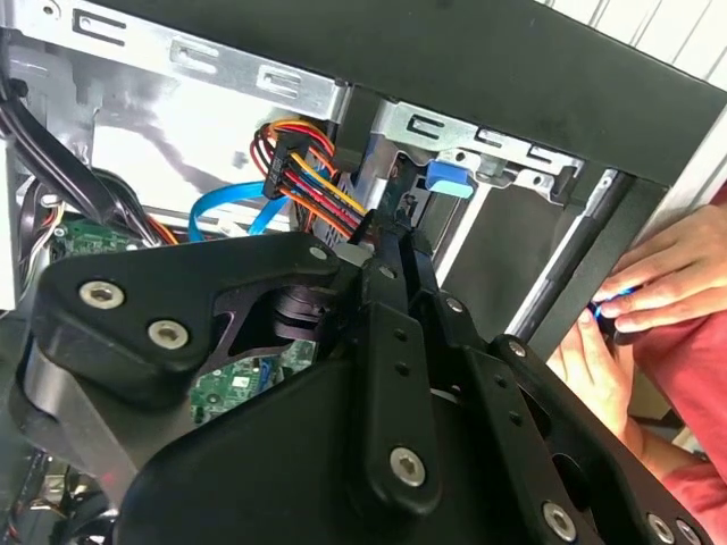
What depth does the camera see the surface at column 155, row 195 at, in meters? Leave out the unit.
0.304

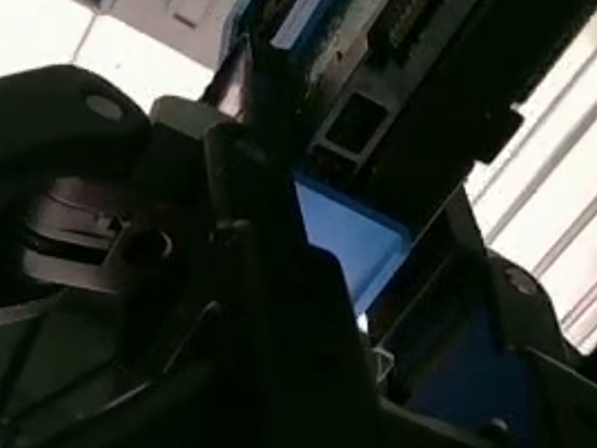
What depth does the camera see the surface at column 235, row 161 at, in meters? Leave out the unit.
0.110

